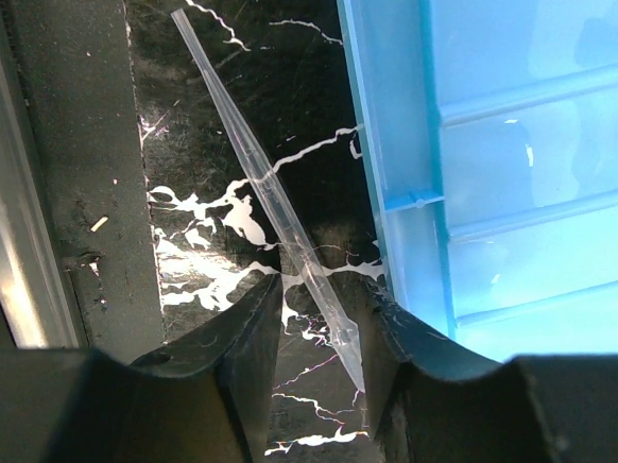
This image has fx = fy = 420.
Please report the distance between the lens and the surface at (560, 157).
12.7 centimetres.
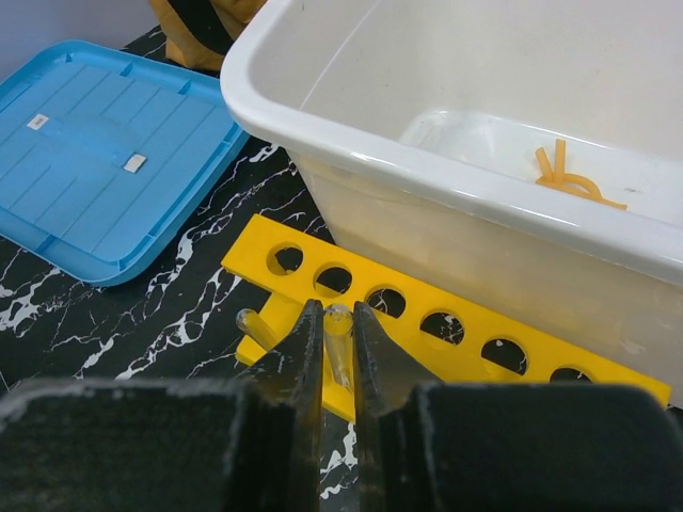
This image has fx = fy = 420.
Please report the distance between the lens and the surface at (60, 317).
35.3 centimetres.
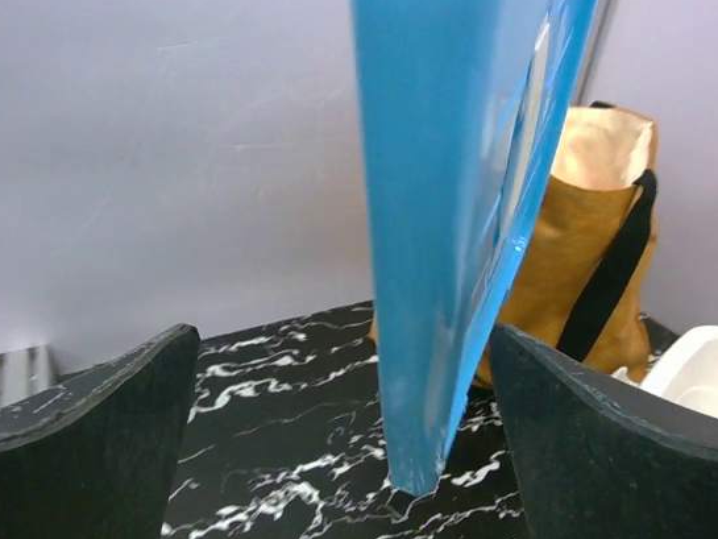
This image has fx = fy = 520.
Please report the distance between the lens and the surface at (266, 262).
65.3 centimetres.
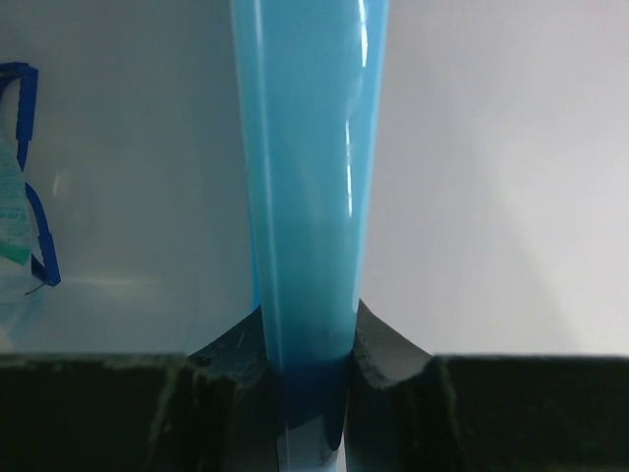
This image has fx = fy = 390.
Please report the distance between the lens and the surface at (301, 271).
7.6 centimetres.
